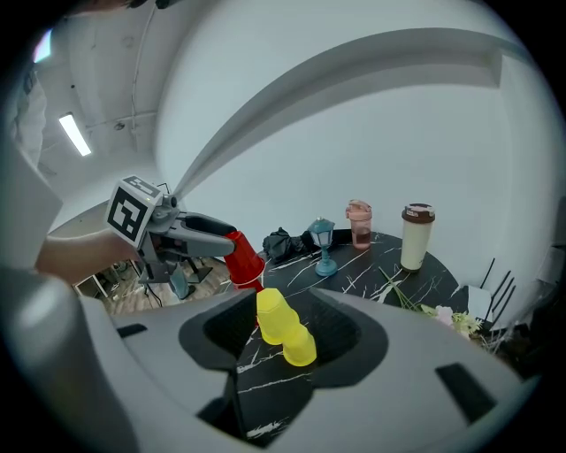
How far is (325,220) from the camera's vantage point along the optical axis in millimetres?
375

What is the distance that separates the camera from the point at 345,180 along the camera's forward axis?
22.68 inches

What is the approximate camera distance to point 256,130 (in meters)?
0.742

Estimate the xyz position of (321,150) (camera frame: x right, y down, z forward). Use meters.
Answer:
(0.193, -0.353, 0.585)

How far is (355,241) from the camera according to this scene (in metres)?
0.496

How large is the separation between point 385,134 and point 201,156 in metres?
1.349

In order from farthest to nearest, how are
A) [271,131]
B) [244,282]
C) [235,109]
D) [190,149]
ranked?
[190,149], [271,131], [235,109], [244,282]

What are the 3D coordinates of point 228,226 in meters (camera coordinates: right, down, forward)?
(-0.101, 0.006, 0.242)

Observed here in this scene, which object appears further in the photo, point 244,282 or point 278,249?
point 278,249

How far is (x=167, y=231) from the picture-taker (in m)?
0.143

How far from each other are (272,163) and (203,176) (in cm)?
106.9

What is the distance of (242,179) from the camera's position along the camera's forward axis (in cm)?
100.0

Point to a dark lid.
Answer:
[418, 213]

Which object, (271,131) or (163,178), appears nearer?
(271,131)

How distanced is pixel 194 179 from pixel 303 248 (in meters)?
1.818

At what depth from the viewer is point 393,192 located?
46.6 centimetres

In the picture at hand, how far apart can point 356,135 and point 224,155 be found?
3.315 feet

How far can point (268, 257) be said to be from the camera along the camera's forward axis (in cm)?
60.0
